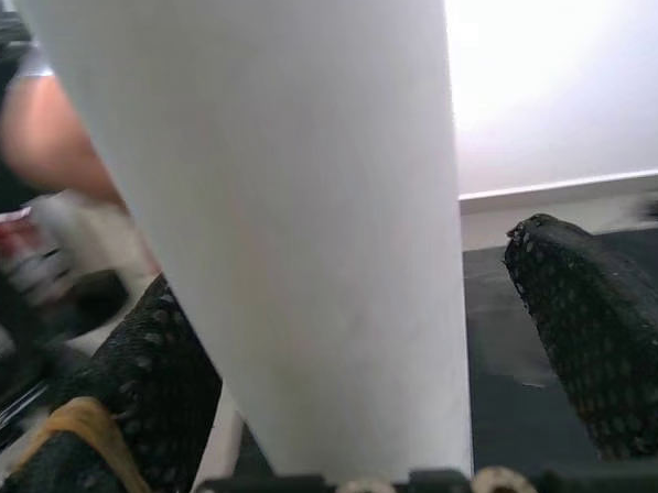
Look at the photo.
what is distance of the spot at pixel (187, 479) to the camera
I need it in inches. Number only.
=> 2.7
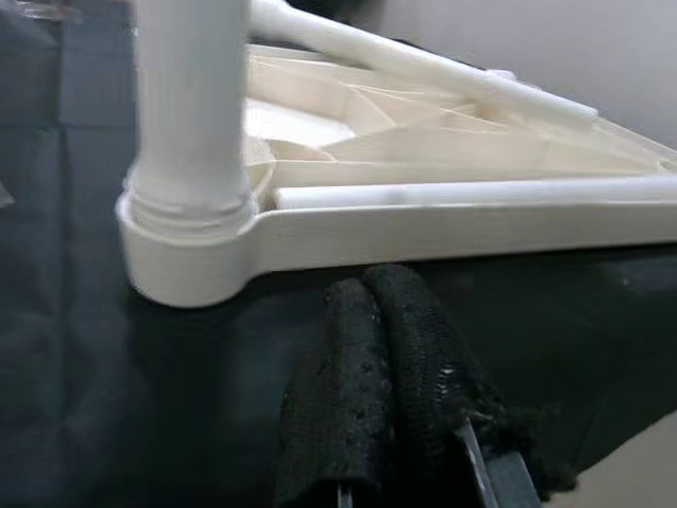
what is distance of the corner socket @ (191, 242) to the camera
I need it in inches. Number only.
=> 6.6
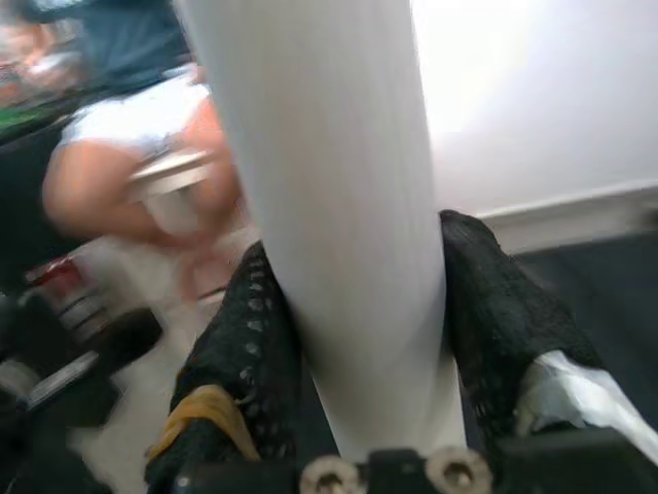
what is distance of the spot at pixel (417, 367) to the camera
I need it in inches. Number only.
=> 3.0
